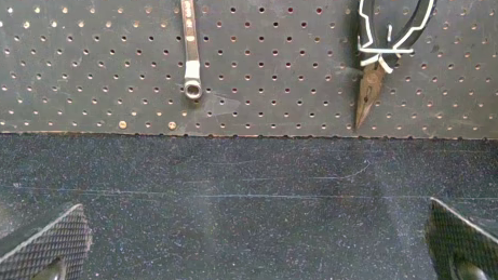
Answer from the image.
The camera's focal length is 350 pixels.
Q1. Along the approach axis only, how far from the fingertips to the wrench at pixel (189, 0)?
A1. The wrench at pixel (189, 0) is 23.6 cm ahead.

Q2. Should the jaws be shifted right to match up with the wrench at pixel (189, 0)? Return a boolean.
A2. False

